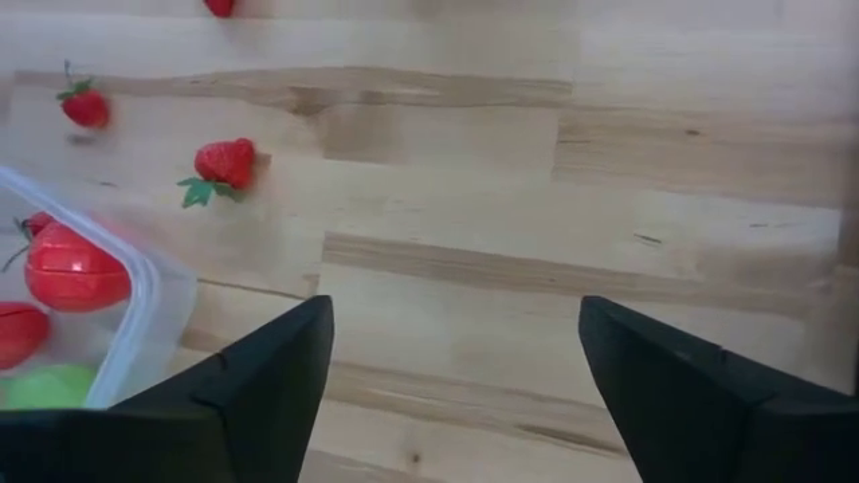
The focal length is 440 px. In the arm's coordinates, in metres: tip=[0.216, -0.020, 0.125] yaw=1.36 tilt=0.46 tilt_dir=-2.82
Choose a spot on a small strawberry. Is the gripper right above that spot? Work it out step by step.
Small strawberry: pixel (85, 105)
Going straight down, the gripper lands at: (506, 281)
Offset right in the image ≈ -0.277 m
Offset up in the image ≈ 0.113 m
Image right, in the arm's axes = (cos(yaw), sin(yaw)) = (cos(1.36), sin(1.36)) = (0.209, 0.978)
Image up, in the arm's axes = (-sin(yaw), cos(yaw)) = (-0.978, 0.209)
Move = offset right × image right + offset up × image up = -0.277 × (0.209, 0.978) + 0.113 × (-0.978, 0.209) = (-0.168, -0.247) m
Target = tip + move = (0.216, -0.020) + (-0.168, -0.247) = (0.048, -0.267) m
Distance to move = √((-0.168)² + (-0.247)²) = 0.299 m
Lined up (within 0.02 m)? 0.299 ≥ 0.02, so no
